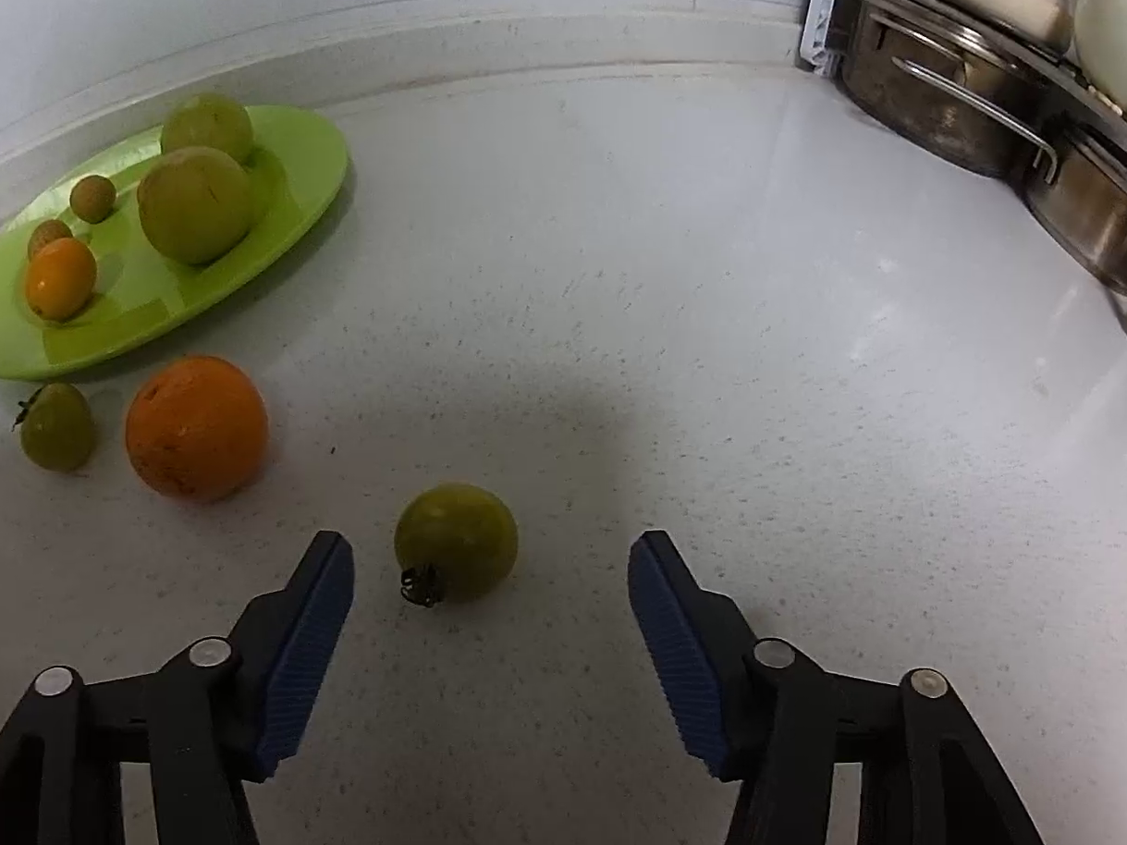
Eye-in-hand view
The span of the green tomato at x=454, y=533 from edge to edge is 3 cm.
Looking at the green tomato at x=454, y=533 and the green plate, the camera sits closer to the green tomato.
